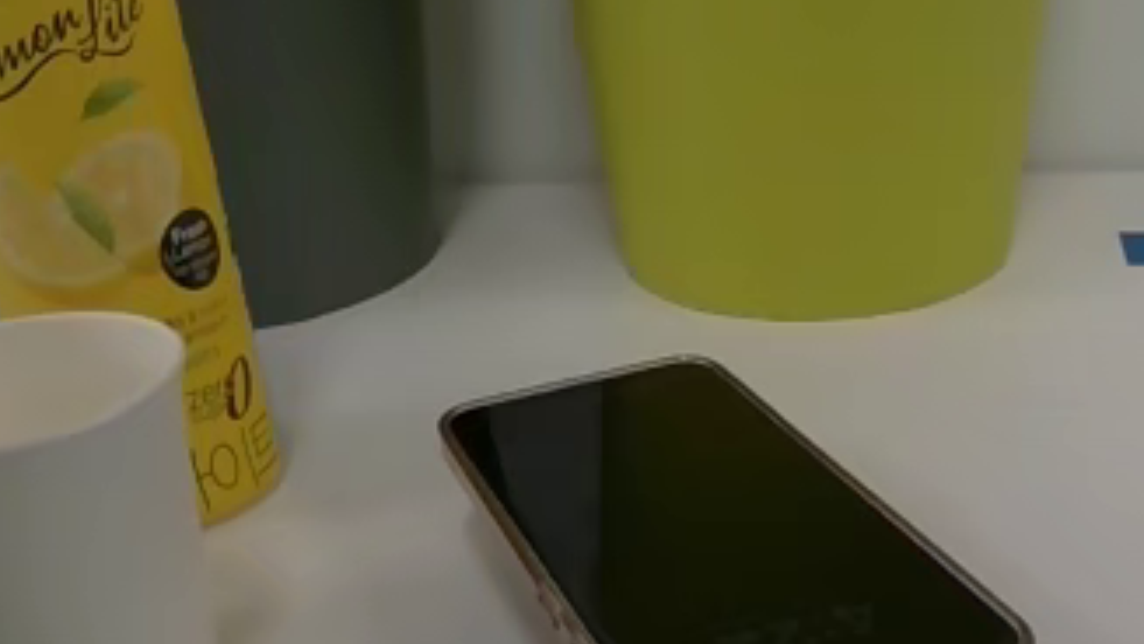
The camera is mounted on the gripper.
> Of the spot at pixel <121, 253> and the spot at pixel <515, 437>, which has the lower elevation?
The spot at pixel <515, 437> is lower.
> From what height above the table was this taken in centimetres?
The camera is at 20 cm.
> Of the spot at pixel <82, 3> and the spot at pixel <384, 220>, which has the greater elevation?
It's the spot at pixel <82, 3>.
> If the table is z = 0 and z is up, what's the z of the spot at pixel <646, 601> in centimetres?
Its height is 4 cm.
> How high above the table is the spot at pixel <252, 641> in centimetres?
It's 0 cm up.
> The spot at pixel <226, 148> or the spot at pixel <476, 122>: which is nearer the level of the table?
It's the spot at pixel <476, 122>.
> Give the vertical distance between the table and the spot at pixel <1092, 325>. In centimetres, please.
Its height is 0 cm.
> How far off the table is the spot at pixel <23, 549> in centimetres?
Its height is 6 cm.
